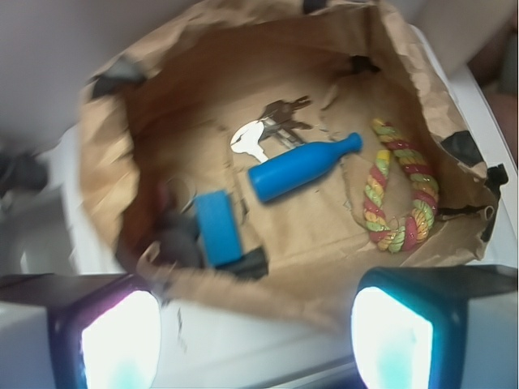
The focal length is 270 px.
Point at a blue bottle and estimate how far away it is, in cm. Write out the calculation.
Pixel: (303, 164)
Endpoints: (253, 187), (360, 137)
Size in the image = sqrt((360 - 253)^2 + (187 - 137)^2) = 118 px
True size ≈ 10.9 cm
Distance from the camera = focal length * true size / size in the image = 270 * 10.9 / 118 = 24.9 cm
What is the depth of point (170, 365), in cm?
23.4
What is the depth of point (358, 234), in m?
0.242
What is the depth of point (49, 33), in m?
0.183
